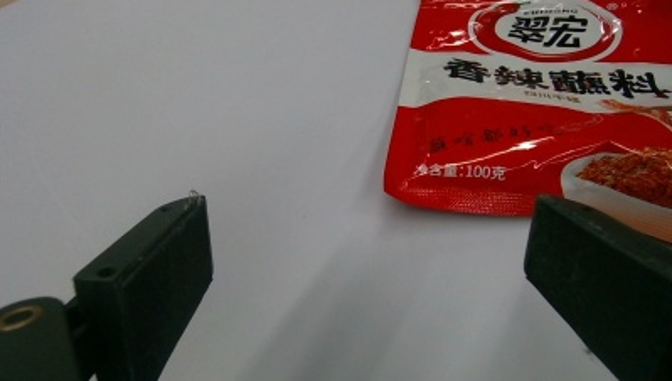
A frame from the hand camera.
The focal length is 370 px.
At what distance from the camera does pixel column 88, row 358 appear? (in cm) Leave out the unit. 6.3
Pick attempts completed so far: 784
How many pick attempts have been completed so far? 784 pick attempts have been completed so far.
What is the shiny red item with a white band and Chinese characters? It is a packet of spicy dipping seasoning.
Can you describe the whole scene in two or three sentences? A shiny red and white food packet with Chinese writing lies at the upper right on a plain, pale surface. Two dark gripper fingers reach in from the lower left and lower right. The rest of the surface is mostly empty apart from some soft shadows.
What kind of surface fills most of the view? It is a smooth, plain, whitish-grey surface, like a tabletop.
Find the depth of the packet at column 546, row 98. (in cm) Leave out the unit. 18.3
